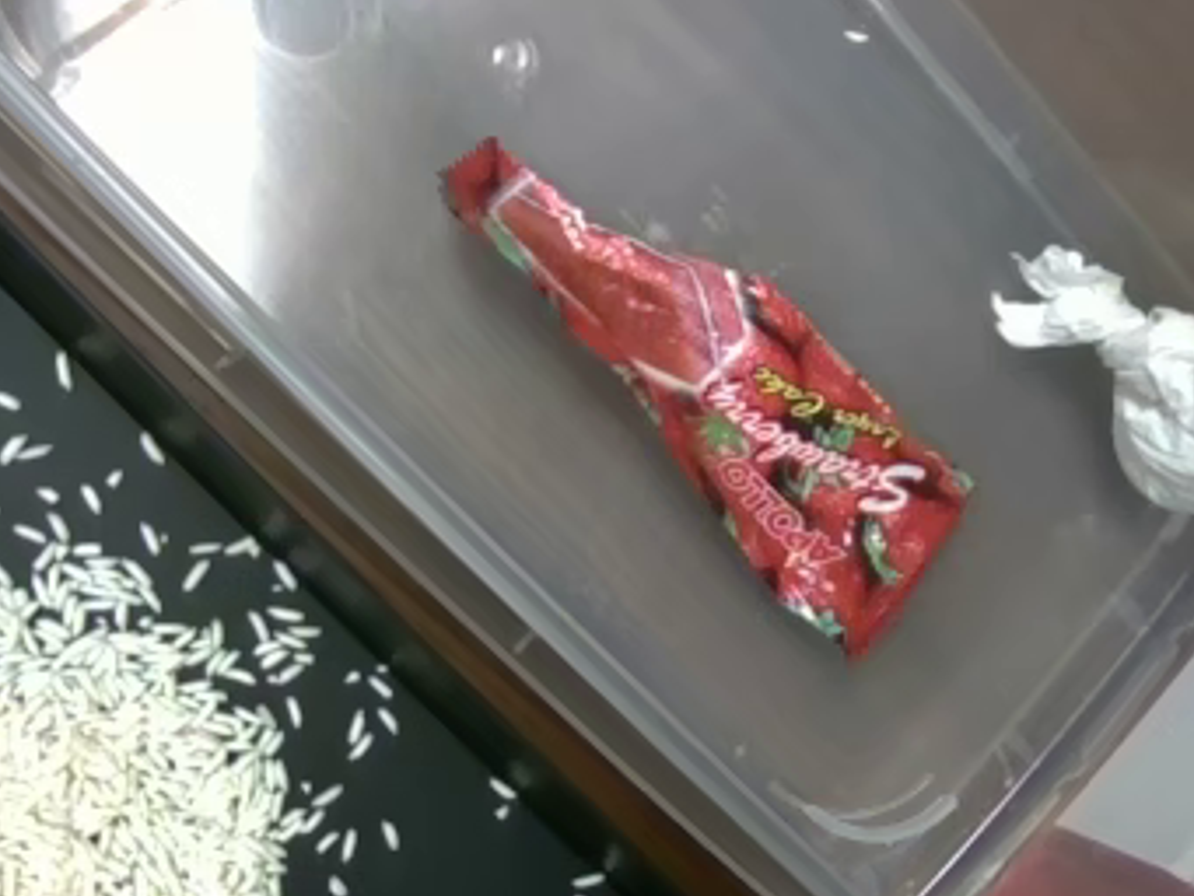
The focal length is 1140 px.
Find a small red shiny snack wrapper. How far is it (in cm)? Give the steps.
Location: (831, 484)
Edge pixels: (481, 148), (916, 584)
Span in the image = sqrt((916 - 481)^2 + (584 - 148)^2) = 616 px
True span: about 13.5 cm
Distance = focal length * true span / span in the image = 1140 * 13.5 / 616 = 25.0 cm
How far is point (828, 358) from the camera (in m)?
0.260
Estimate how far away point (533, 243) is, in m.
0.239
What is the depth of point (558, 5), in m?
0.257
